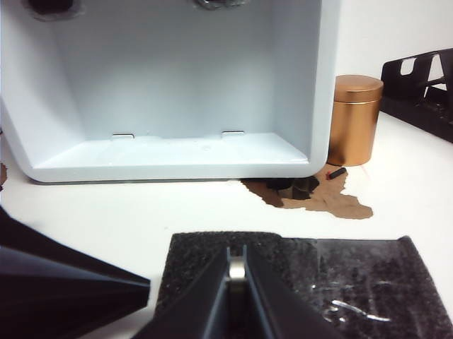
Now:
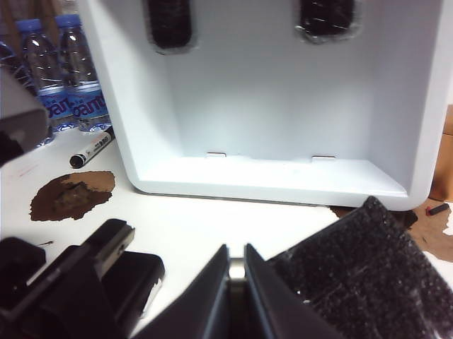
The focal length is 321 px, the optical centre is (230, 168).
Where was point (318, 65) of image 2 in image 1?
[218, 35]
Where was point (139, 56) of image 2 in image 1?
[16, 25]
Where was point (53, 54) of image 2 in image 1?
out of view
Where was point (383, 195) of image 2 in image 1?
[288, 163]
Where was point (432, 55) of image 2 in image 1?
[318, 21]
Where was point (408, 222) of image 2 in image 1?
[312, 187]
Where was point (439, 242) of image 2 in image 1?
[337, 202]
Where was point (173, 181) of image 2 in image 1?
[73, 168]
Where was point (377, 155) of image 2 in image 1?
[281, 125]
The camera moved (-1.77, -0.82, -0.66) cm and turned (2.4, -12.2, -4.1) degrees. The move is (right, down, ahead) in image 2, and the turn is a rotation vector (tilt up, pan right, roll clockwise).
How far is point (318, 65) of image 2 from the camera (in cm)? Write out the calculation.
Same point in image 1: (218, 35)
Lens distortion: small
Without the rotation = (218, 35) rotated by (-2.4, 12.2, 4.1) degrees = (296, 50)
Parallax in x = 296 - 318 = -22 px
Pixels from centre = 296 - 230 = 66 px
Depth = (focal length * move right - pixels from centre * move ahead) / parallax = (321 * (-1.77) - 66 * (-0.66)) / (-22) = (-568.17 - (-43.56)) / (-22) = -524.61 / (-22) = 23.8 cm
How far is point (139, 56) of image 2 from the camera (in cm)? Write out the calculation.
Same point in image 1: (16, 25)
Lens distortion: small
Without the rotation = (16, 25) rotated by (-2.4, 12.2, 4.1) degrees = (115, 44)
Parallax in x = 115 - 139 = -24 px
Pixels from centre = 115 - 230 = -115 px
Depth = (focal length * move right - pixels from centre * move ahead) / parallax = (321 * (-1.77) - (-115) * (-0.66)) / (-24) = (-568.17 - 75.9) / (-24) = -644.07 / (-24) = 26.8 cm
